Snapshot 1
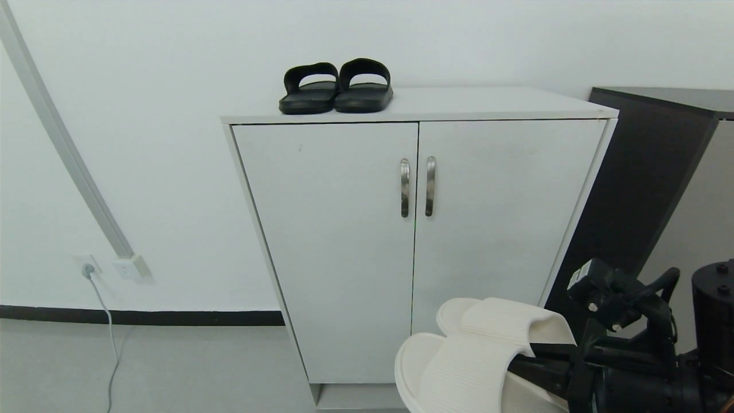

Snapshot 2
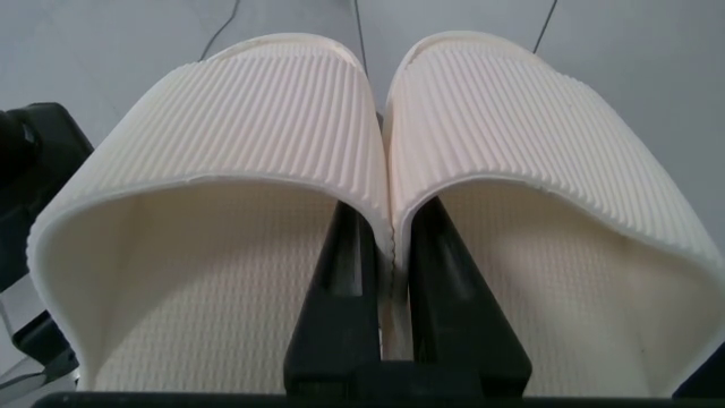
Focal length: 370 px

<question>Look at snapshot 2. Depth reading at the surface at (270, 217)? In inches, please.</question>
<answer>5.6</answer>
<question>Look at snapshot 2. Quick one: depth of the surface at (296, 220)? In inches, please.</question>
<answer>5.6</answer>
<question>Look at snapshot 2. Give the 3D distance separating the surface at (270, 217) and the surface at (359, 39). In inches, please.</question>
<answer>21.4</answer>
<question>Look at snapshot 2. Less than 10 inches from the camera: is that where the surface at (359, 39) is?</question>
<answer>No.</answer>
